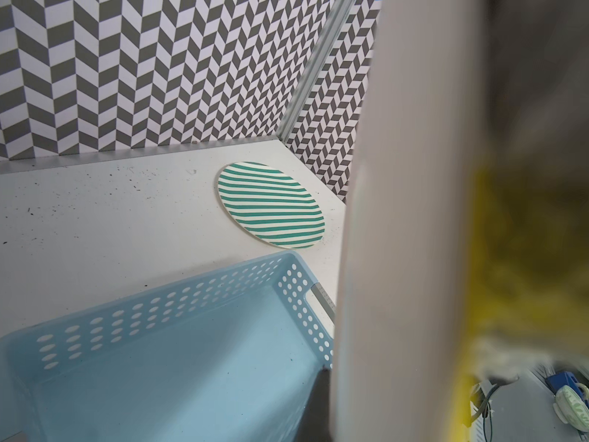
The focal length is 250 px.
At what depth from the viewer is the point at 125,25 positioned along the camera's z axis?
1.215 feet

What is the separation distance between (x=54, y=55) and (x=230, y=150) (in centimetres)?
33.6

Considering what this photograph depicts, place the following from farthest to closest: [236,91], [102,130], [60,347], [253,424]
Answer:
[236,91]
[102,130]
[253,424]
[60,347]

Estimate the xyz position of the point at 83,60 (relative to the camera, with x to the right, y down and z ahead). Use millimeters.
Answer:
(-269, -193, 366)

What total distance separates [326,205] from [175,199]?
397 mm

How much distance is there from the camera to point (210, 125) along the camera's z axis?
1.951ft

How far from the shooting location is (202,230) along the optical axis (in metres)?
0.458

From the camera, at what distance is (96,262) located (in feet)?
1.139

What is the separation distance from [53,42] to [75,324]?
1.016 ft

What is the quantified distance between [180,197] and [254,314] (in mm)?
247

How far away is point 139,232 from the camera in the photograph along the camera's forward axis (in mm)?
402

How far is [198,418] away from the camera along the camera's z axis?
11.07 inches

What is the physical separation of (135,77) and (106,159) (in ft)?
0.449

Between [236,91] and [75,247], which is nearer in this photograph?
[75,247]

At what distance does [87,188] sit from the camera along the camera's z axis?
1.354 ft

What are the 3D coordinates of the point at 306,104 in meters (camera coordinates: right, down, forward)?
(0.043, -0.326, 0.756)

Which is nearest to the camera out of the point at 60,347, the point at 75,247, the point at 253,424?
the point at 60,347

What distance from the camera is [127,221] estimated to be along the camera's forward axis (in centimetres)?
40.7

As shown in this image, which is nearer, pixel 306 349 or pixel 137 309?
pixel 137 309

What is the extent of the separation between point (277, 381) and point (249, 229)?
26.3 centimetres

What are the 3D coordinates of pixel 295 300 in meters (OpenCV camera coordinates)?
(0.003, 0.120, 0.396)

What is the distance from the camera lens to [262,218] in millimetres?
552

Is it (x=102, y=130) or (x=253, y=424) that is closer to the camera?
(x=253, y=424)
